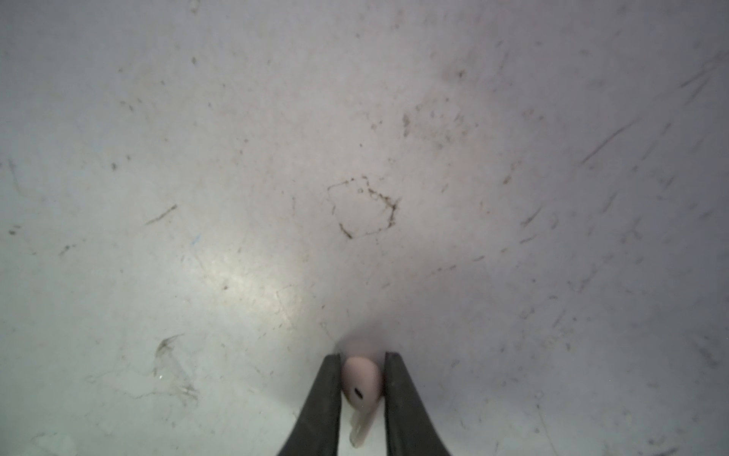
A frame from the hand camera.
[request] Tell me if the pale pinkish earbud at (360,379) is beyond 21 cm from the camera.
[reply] No.
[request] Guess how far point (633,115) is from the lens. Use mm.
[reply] Approximately 85 mm.
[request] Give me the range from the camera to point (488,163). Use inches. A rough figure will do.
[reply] Approximately 3 in.
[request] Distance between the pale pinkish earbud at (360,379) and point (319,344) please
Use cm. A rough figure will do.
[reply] Approximately 2 cm.
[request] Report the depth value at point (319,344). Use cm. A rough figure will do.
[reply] Approximately 10 cm.
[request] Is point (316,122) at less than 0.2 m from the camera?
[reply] Yes.
